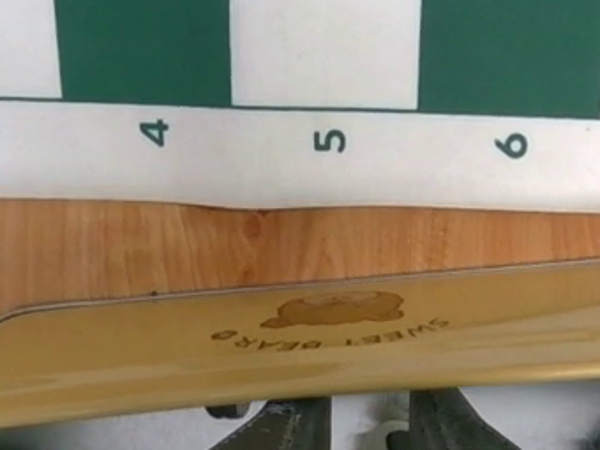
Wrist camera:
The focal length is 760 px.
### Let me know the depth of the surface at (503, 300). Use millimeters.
Roughly 144 millimeters.

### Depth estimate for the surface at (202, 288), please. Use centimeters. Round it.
17 centimeters, roughly.

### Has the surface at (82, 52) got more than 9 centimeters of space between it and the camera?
Yes.

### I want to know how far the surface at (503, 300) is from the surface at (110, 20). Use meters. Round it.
Somewhere around 0.10 meters.

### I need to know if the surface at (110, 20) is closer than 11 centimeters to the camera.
No.

